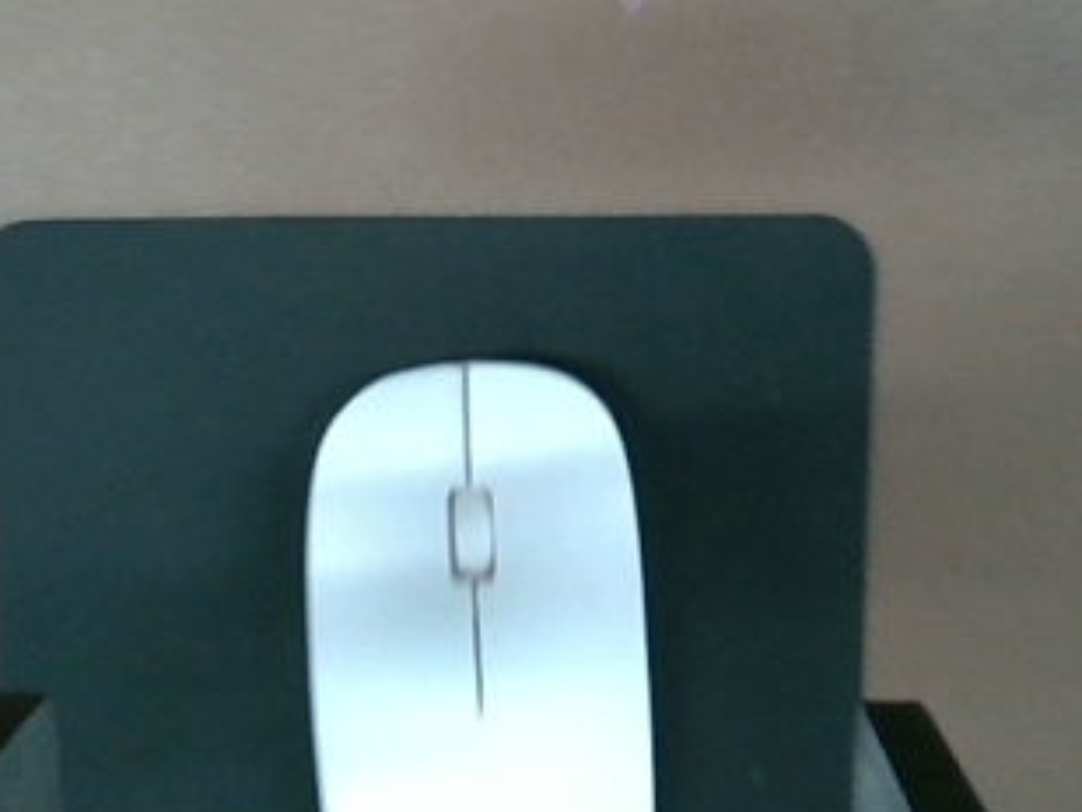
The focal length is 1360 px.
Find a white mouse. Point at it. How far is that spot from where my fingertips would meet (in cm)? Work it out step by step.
Where the fingertips would meet: pixel (454, 773), depth ≈ 16.4 cm
White mouse: pixel (470, 544), depth ≈ 22.9 cm
Ahead = object depth − fingertip depth = 22.9 − 16.4 = 6.5 cm
Right of the fingertips ≈ -0.1 cm
Down from the fingertips ≈ -1.4 cm
Total distance = √(ahead² + right² + down²) = √(6.5² + (-0.1)² + (-1.4)²) = 6.6 cm
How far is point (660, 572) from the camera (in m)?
0.253
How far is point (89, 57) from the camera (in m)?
0.241
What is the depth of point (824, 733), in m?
0.258
